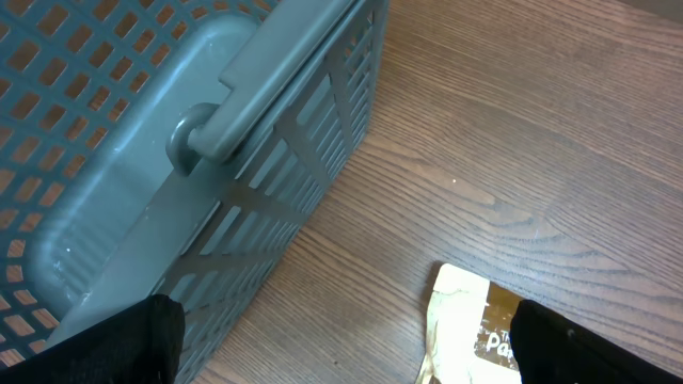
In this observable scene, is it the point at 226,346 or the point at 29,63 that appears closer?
the point at 29,63

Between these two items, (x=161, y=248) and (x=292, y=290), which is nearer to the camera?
(x=161, y=248)

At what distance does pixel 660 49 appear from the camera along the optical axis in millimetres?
354

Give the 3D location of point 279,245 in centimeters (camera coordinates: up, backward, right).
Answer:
(-4.4, -29.2, -5.3)

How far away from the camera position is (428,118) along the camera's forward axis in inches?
14.62

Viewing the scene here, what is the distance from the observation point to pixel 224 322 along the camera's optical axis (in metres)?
0.282

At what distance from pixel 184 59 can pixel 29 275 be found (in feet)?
0.917

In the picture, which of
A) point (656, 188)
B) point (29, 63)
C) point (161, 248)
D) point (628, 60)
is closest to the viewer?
point (161, 248)

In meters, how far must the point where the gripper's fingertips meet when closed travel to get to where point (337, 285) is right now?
0.261

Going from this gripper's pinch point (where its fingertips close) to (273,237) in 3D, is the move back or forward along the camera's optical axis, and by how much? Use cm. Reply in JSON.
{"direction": "forward", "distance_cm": 16.2}

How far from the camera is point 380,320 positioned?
338 mm

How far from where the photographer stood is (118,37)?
0.326m

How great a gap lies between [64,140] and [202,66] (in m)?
0.156

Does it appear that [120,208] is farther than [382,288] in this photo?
Yes

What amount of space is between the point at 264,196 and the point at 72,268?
0.325 metres

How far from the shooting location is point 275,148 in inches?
6.12

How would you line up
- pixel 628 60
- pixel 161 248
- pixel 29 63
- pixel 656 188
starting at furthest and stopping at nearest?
pixel 628 60, pixel 656 188, pixel 29 63, pixel 161 248

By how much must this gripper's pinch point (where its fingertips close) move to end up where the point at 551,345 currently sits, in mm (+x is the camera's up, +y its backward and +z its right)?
(-1, 17, 48)

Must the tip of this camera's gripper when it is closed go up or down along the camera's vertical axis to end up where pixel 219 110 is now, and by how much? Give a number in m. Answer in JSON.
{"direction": "up", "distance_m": 0.055}

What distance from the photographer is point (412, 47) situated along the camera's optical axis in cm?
39.0

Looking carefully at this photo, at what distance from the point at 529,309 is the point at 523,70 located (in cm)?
35.5

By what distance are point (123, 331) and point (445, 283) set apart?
10.91 inches

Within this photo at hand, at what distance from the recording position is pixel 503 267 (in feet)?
1.091

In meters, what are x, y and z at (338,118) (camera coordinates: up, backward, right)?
(0.047, -0.219, -0.002)

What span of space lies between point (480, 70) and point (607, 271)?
23.4 cm

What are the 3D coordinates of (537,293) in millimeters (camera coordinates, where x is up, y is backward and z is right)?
(-95, -324, 183)

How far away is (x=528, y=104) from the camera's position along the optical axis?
361mm
